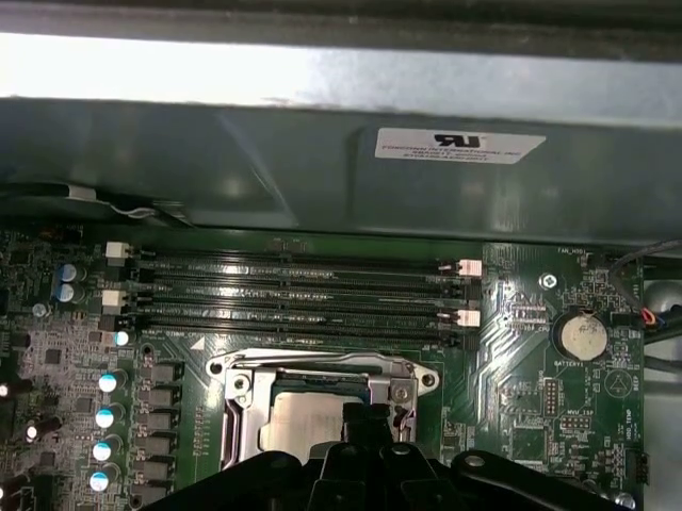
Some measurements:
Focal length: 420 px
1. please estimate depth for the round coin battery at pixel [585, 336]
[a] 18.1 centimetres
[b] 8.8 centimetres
[a]
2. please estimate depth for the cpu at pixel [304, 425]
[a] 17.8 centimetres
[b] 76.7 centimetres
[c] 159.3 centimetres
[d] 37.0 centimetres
[a]
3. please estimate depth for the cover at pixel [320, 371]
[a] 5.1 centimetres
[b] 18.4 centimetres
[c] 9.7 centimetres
[b]
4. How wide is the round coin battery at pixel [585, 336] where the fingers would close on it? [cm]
2.1 centimetres
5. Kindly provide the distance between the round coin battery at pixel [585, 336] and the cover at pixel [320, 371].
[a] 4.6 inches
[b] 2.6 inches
[a]
